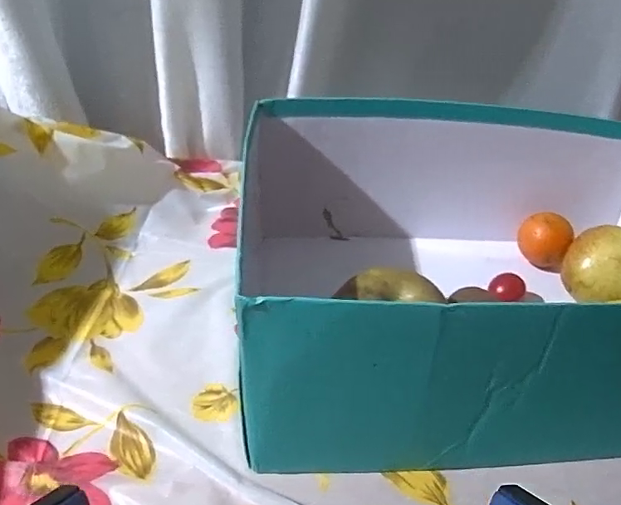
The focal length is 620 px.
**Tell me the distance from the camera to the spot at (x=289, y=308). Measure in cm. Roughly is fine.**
23

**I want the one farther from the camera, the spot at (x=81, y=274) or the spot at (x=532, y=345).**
spot at (x=81, y=274)

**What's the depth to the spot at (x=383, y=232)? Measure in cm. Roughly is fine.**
45

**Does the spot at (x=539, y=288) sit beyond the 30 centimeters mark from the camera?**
Yes

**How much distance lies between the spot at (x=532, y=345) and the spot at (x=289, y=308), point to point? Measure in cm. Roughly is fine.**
10

